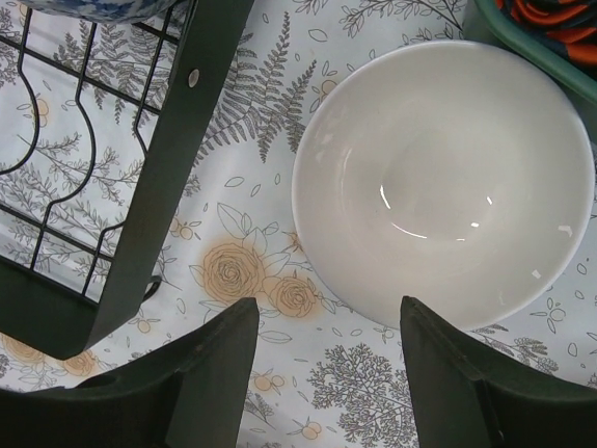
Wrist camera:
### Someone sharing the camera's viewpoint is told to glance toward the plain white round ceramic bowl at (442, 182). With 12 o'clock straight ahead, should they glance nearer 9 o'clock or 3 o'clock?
3 o'clock.

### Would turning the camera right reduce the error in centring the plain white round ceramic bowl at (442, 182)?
Yes.

